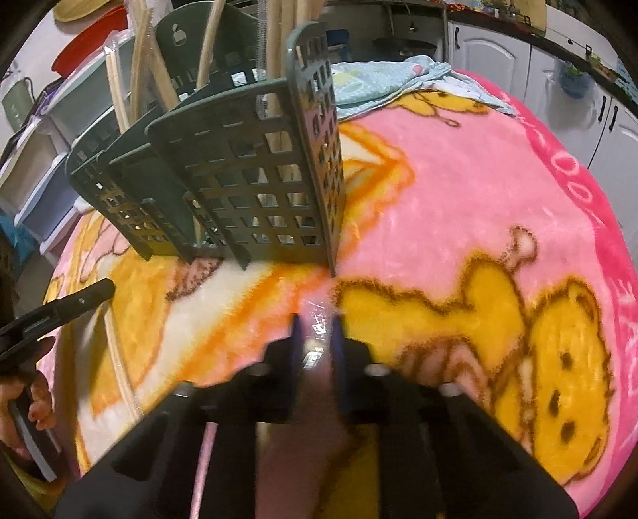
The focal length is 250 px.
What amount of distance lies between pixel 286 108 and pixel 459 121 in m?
0.252

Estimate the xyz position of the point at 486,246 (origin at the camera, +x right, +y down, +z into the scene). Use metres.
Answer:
(0.108, -0.010, 0.128)

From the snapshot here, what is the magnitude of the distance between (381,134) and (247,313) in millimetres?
199

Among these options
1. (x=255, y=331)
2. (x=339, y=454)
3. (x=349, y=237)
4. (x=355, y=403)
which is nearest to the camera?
(x=355, y=403)

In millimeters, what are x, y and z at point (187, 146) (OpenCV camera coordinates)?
(-50, -45, 78)

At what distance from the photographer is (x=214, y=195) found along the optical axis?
0.344ft

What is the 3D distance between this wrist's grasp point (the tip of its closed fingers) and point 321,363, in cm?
2.0

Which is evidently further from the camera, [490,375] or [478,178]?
[478,178]

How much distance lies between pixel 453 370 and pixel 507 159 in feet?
0.658

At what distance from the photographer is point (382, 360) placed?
0.110 metres

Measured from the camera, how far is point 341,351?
0.093m

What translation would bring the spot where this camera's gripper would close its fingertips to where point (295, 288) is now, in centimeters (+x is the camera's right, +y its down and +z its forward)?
(-1.3, -2.1, 1.1)

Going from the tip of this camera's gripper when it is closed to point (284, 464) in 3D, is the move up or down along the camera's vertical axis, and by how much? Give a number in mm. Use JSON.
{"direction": "down", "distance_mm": 63}

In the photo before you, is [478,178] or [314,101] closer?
[314,101]

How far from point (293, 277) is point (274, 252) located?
1.8 cm

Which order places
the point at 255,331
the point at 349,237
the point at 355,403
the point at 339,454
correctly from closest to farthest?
1. the point at 355,403
2. the point at 339,454
3. the point at 255,331
4. the point at 349,237

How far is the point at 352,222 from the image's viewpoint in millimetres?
158

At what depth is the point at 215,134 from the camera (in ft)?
0.241

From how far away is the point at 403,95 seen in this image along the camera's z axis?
0.260 metres

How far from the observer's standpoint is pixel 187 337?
13.5 centimetres

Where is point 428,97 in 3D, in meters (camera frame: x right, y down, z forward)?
(0.151, -0.221, 0.250)

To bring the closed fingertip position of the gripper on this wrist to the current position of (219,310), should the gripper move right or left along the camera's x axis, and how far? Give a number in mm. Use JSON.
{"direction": "left", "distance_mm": 61}

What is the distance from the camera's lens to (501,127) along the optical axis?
0.195 meters

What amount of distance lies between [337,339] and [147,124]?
0.534ft

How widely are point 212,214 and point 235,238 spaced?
0.024 m

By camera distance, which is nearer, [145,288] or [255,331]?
[255,331]

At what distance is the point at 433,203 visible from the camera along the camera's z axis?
154 millimetres
